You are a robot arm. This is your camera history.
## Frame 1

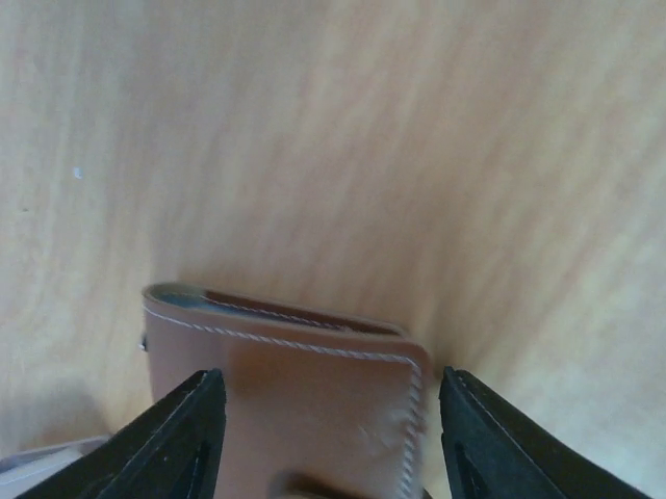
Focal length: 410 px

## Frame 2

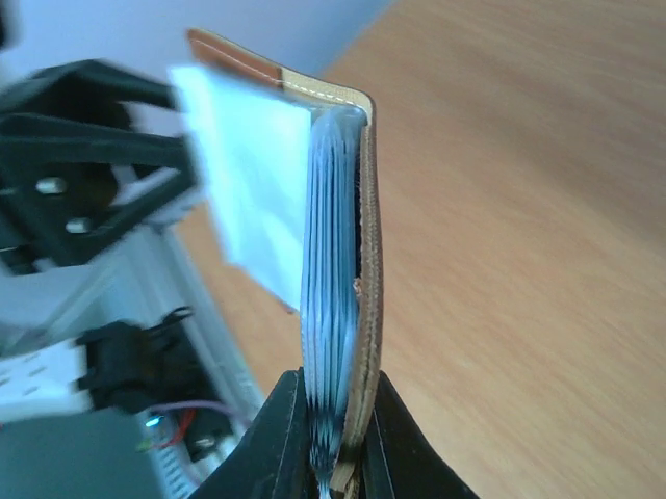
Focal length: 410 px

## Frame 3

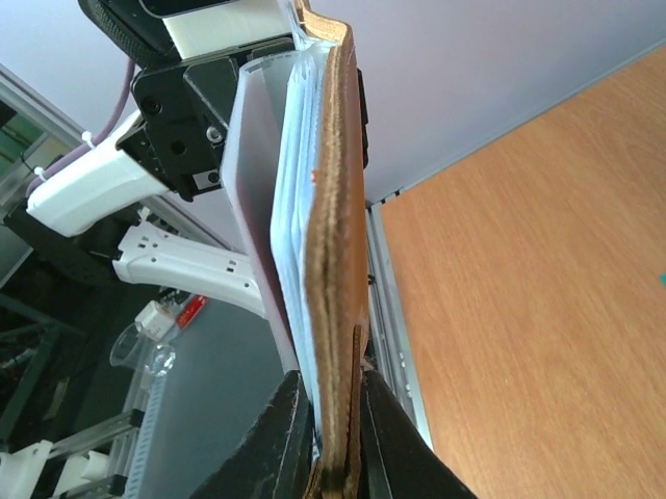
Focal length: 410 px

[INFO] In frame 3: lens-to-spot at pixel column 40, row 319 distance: 135.3 in
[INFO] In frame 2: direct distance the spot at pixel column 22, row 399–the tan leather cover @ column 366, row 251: 17.4 in
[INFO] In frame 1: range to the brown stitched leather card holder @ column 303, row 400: 3.5 in
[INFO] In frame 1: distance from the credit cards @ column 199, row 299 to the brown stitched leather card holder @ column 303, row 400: 1.7 in
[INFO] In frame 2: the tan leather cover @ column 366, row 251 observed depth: 3.1 in
